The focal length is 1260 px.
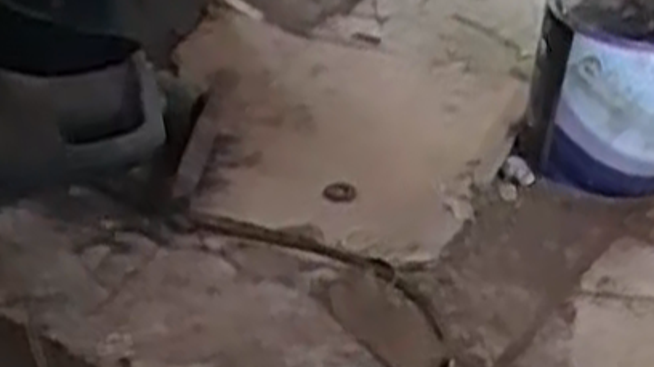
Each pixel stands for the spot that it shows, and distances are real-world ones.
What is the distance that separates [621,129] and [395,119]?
0.202 meters

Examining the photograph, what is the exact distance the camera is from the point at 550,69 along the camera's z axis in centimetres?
106.0

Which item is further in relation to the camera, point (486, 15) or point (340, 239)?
point (486, 15)

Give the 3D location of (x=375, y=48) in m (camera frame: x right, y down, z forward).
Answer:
(0.047, -0.129, 1.209)

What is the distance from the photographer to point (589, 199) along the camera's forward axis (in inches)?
41.88

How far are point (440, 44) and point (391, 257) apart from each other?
0.328 m

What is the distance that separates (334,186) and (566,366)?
246mm

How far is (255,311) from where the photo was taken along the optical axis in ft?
3.004

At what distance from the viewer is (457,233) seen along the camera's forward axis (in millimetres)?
1008

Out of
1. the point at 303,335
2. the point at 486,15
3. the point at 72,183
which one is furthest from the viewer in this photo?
the point at 486,15

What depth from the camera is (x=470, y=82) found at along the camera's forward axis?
118.1 cm

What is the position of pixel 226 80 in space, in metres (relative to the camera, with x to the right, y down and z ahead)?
(-0.092, -0.095, 1.165)

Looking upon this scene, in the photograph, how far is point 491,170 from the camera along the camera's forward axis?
107.1 cm

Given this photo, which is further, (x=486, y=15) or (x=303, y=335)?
(x=486, y=15)

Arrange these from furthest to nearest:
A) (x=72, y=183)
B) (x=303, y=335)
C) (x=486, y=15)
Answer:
(x=486, y=15) → (x=72, y=183) → (x=303, y=335)

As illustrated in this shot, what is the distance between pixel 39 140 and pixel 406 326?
30.9 cm

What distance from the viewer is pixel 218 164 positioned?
102.6cm

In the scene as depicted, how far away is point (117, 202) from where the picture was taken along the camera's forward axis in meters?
1.025

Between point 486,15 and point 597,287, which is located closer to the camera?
point 597,287

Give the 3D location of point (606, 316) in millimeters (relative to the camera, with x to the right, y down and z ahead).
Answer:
(216, 103, 960)

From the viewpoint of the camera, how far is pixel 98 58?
936 millimetres

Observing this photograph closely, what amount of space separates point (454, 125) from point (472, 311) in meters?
0.237

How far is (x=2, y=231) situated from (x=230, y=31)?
0.298 metres
